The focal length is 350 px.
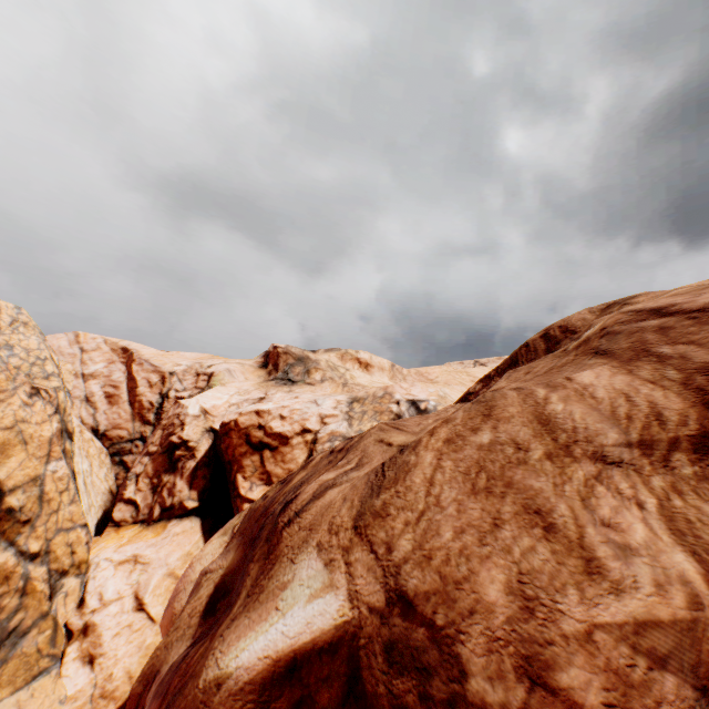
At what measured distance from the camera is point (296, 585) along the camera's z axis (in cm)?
424

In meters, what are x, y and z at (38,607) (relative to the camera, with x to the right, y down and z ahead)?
(-15.92, 12.74, 17.84)

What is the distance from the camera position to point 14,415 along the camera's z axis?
59.2 feet

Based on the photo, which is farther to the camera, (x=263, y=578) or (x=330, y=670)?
(x=263, y=578)

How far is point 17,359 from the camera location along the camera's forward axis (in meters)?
20.9

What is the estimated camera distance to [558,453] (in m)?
4.30

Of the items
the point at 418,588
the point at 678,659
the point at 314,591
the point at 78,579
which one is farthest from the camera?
the point at 78,579

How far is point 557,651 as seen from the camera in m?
2.79

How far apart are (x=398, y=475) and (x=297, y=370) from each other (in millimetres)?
33963

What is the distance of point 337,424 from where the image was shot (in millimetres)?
25062

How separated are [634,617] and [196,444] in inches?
1124

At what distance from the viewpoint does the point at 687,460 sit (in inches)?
155

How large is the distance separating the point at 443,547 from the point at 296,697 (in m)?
2.12

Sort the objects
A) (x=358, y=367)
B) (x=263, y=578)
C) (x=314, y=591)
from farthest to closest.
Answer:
1. (x=358, y=367)
2. (x=263, y=578)
3. (x=314, y=591)

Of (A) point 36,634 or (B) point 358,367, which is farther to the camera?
(B) point 358,367

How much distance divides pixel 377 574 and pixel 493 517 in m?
1.39

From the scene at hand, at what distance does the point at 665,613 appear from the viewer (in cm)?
270

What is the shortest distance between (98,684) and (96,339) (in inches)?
1260

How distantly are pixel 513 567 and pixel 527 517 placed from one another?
1.89 feet

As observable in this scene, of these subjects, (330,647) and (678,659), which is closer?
(678,659)

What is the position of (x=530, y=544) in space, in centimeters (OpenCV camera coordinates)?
(173, 188, 350)

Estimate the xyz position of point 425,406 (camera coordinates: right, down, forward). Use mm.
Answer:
(5266, 3796, 26125)

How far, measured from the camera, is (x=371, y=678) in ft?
10.7
